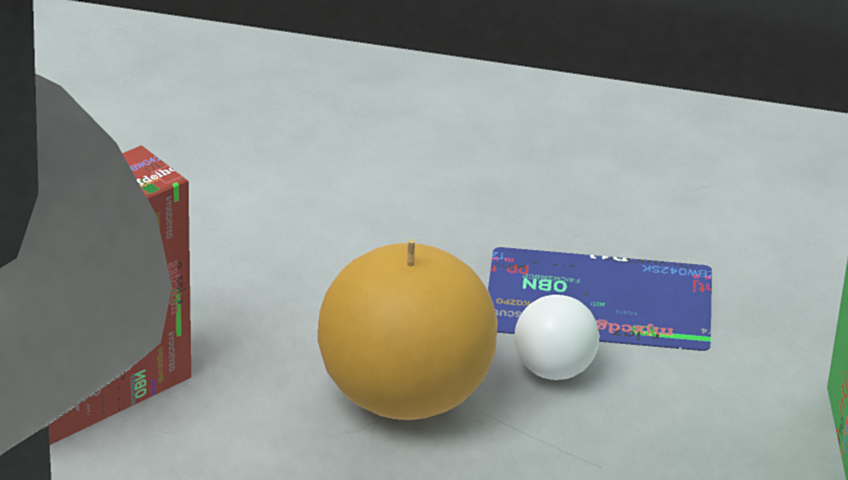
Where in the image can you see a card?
(610,294)

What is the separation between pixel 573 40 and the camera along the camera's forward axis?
641 millimetres

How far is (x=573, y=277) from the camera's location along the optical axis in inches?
42.13

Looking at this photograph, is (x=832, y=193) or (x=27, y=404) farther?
(x=832, y=193)

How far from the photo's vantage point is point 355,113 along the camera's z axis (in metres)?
1.16

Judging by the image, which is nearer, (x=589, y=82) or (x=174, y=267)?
(x=174, y=267)

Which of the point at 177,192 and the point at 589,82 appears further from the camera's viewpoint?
the point at 589,82

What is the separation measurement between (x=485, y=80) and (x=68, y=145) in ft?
1.59

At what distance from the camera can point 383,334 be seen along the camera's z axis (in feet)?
3.15

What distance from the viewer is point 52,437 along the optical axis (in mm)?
977

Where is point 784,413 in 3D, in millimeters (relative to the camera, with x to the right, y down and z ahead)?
(132, 63, 1009)

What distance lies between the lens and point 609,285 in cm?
106.7

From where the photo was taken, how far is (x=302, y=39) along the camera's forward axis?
1205mm

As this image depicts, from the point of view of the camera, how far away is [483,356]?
0.98 meters

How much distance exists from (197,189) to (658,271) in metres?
0.19

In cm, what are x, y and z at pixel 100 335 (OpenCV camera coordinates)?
(-8.4, 2.5, 71.9)

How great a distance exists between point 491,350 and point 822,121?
0.827 ft

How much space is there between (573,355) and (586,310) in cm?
1.9
